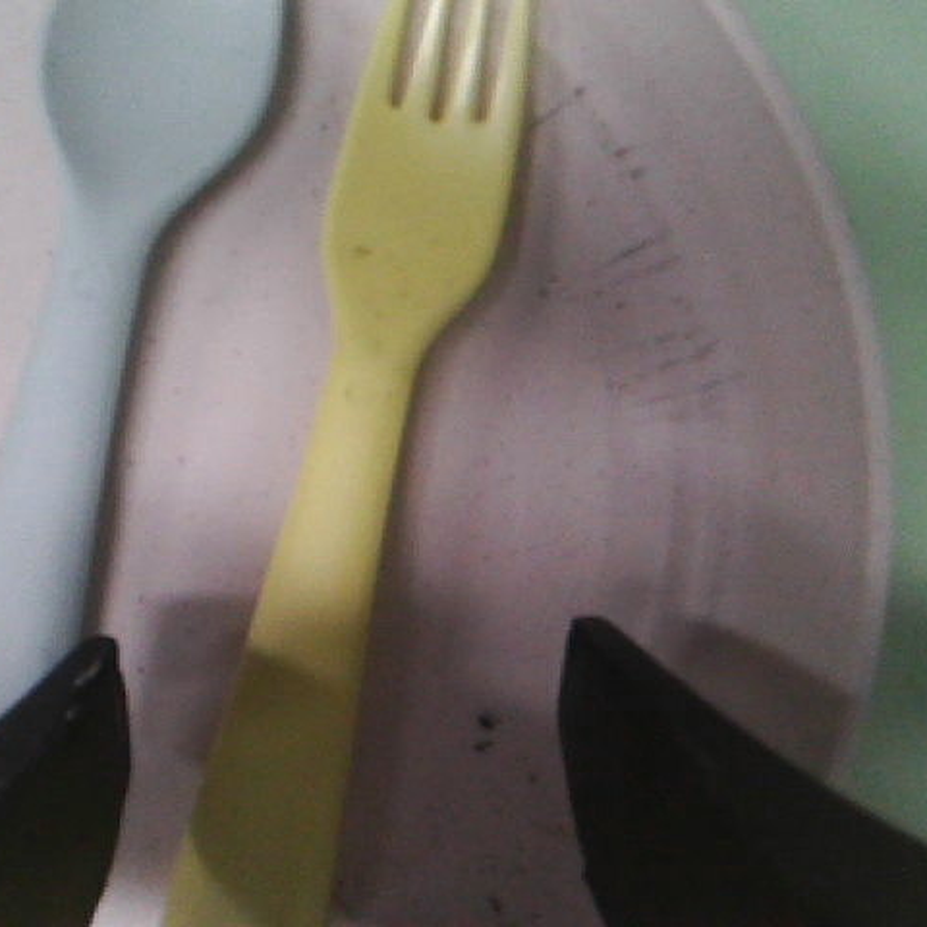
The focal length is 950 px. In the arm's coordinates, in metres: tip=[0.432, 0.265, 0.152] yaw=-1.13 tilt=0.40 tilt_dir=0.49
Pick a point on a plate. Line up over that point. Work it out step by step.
Plate: at (647, 445)
Where the gripper would land: (365, 683)
Offset right in the image ≈ 0.041 m
Offset up in the image ≈ 0.031 m
Image right, in the arm's axes = (cos(yaw), sin(yaw)) = (cos(-1.13), sin(-1.13)) = (0.427, -0.904)
Image up, in the arm's axes = (-sin(yaw), cos(yaw)) = (0.904, 0.427)
Move = offset right × image right + offset up × image up = 0.041 × (0.427, -0.904) + 0.031 × (0.904, 0.427) = (0.046, -0.024) m
Target = tip + move = (0.432, 0.265) + (0.046, -0.024) = (0.478, 0.241) m
Distance to move = √(0.046² + (-0.024)²) = 0.052 m
Already lined up (within 0.02 m)? 0.052 ≥ 0.02, so no
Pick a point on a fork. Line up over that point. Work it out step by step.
Fork: at (420, 194)
Where the gripper would land: (365, 683)
Offset right in the image ≈ 0.009 m
Offset up in the image ≈ 0.066 m
Image right, in the arm's axes = (cos(yaw), sin(yaw)) = (cos(-1.13), sin(-1.13)) = (0.427, -0.904)
Image up, in the arm's axes = (-sin(yaw), cos(yaw)) = (0.904, 0.427)
Move = offset right × image right + offset up × image up = 0.009 × (0.427, -0.904) + 0.066 × (0.904, 0.427) = (0.064, 0.020) m
Target = tip + move = (0.432, 0.265) + (0.064, 0.020) = (0.496, 0.285) m
Distance to move = √(0.064² + 0.020²) = 0.067 m
Already lined up (within 0.02 m)? 0.067 ≥ 0.02, so no
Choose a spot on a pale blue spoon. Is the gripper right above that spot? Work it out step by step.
Pale blue spoon: at (159, 85)
Where the gripper would land: (365, 683)
Offset right in the image ≈ -0.027 m
Offset up in the image ≈ 0.081 m
Image right, in the arm's axes = (cos(yaw), sin(yaw)) = (cos(-1.13), sin(-1.13)) = (0.427, -0.904)
Image up, in the arm's axes = (-sin(yaw), cos(yaw)) = (0.904, 0.427)
Move = offset right × image right + offset up × image up = -0.027 × (0.427, -0.904) + 0.081 × (0.904, 0.427) = (0.062, 0.059) m
Target = tip + move = (0.432, 0.265) + (0.062, 0.059) = (0.494, 0.324) m
Distance to move = √(0.062² + 0.059²) = 0.086 m
Lined up (within 0.02 m)? 0.086 ≥ 0.02, so no
